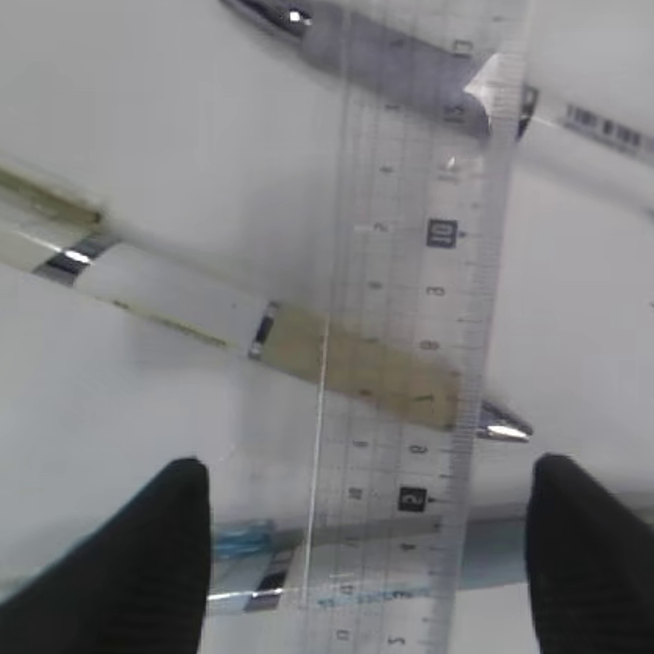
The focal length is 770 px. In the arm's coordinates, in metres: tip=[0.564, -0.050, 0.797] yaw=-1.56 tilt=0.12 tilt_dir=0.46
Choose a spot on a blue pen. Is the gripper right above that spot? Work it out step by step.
Blue pen: pixel (370, 561)
Where the gripper would land: (373, 452)
Offset right in the image ~ 0.000 m
Offset up in the image ~ -0.022 m
Image right, in the arm's axes = (cos(yaw), sin(yaw)) = (cos(-1.56), sin(-1.56)) = (0.011, -1.000)
Image up, in the arm's axes = (-sin(yaw), cos(yaw)) = (1.000, 0.011)
Move = offset right * image right + offset up * image up = 0.000 * (0.011, -1.000) + (-0.022) * (1.000, 0.011) = (-0.022, 0.000) m
Target = tip + move = (0.564, -0.050) + (-0.022, 0.000) = (0.542, -0.050) m
Distance to move = sqrt((-0.022)**2 + 0.000**2) = 0.022 m
Lined up (within 0.02 m)? 0.022 >= 0.02, so no
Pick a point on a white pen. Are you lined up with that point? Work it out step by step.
White pen: pixel (191, 306)
Where the gripper would land: (373, 452)
Offset right in the image ~ -0.032 m
Offset up in the image ~ 0.028 m
Image right, in the arm's axes = (cos(yaw), sin(yaw)) = (cos(-1.56), sin(-1.56)) = (0.011, -1.000)
Image up, in the arm's axes = (-sin(yaw), cos(yaw)) = (1.000, 0.011)
Move = offset right * image right + offset up * image up = -0.032 * (0.011, -1.000) + 0.028 * (1.000, 0.011) = (0.028, 0.032) m
Target = tip + move = (0.564, -0.050) + (0.028, 0.032) = (0.592, -0.018) m
Distance to move = sqrt(0.028**2 + 0.032**2) = 0.043 m
Lined up (within 0.02 m)? 0.043 >= 0.02, so no
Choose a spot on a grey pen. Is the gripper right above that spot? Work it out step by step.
Grey pen: pixel (394, 63)
Where the gripper would land: (373, 452)
Offset right in the image ~ 0.003 m
Offset up in the image ~ 0.068 m
Image right, in the arm's axes = (cos(yaw), sin(yaw)) = (cos(-1.56), sin(-1.56)) = (0.011, -1.000)
Image up, in the arm's axes = (-sin(yaw), cos(yaw)) = (1.000, 0.011)
Move = offset right * image right + offset up * image up = 0.003 * (0.011, -1.000) + 0.068 * (1.000, 0.011) = (0.068, -0.002) m
Target = tip + move = (0.564, -0.050) + (0.068, -0.002) = (0.632, -0.052) m
Distance to move = sqrt(0.068**2 + (-0.002)**2) = 0.068 m
Lined up (within 0.02 m)? 0.068 >= 0.02, so no
